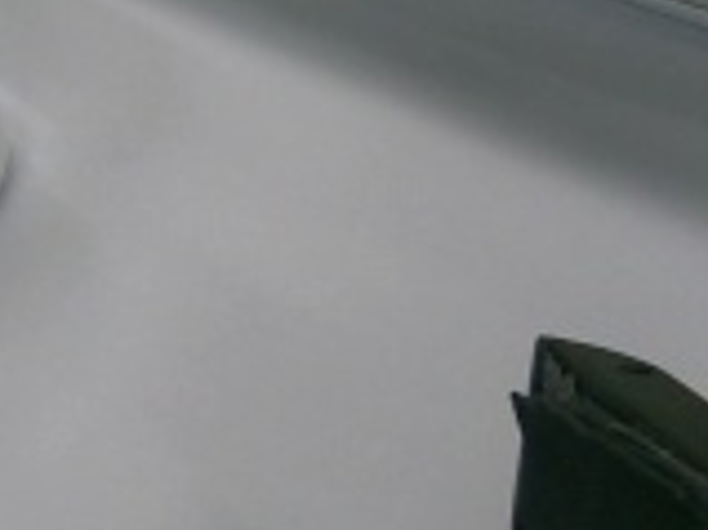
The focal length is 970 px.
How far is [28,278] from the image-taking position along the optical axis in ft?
0.72

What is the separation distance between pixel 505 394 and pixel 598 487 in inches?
4.07

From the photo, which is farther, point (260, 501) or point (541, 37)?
point (541, 37)

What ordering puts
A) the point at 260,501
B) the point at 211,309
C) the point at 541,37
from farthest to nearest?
the point at 541,37 → the point at 211,309 → the point at 260,501

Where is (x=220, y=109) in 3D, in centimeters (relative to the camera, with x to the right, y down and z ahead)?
(-3.3, -3.8, 23.9)

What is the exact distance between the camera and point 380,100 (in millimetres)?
234

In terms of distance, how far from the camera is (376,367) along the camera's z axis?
19.8cm

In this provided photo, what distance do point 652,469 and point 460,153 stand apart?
14.6 centimetres

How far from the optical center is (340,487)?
7.30 inches

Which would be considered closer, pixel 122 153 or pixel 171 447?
pixel 171 447

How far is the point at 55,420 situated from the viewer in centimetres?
19.8

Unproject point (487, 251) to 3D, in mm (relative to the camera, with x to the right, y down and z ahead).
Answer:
(26, -2, 210)

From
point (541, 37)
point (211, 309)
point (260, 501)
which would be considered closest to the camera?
point (260, 501)

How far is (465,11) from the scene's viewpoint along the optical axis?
0.24m

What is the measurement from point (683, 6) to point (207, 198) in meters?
0.11

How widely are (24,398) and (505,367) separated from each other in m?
0.10

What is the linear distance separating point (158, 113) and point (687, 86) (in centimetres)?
11.8

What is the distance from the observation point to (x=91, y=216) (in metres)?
0.23

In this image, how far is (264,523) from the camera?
183mm

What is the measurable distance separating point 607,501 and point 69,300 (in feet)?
0.50

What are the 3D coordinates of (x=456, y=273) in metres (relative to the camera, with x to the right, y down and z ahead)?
(0.020, 0.002, 0.208)

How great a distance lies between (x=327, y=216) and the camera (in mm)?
219

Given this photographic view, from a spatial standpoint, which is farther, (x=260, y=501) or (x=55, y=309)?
(x=55, y=309)
